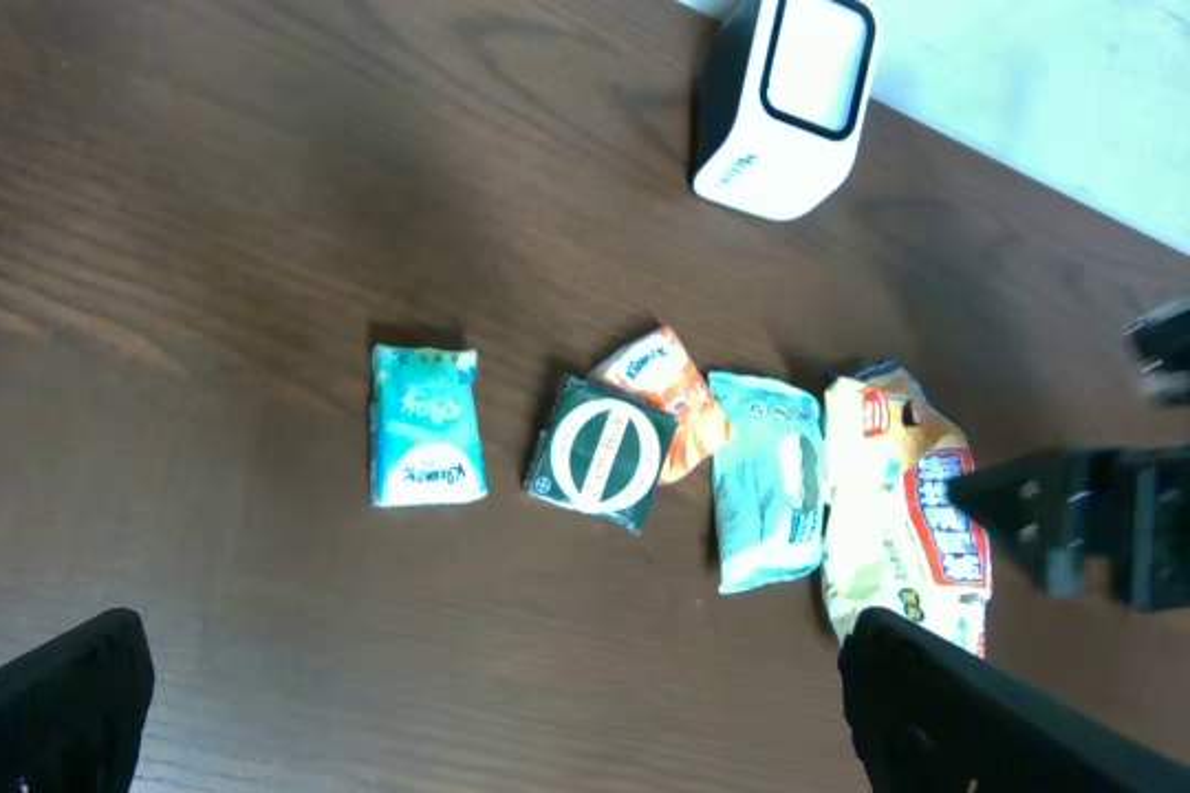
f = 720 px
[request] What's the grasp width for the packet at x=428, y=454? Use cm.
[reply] 4.9 cm
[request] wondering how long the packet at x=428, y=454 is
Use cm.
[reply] 7.2 cm
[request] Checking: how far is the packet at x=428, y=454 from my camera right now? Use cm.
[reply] 33.0 cm
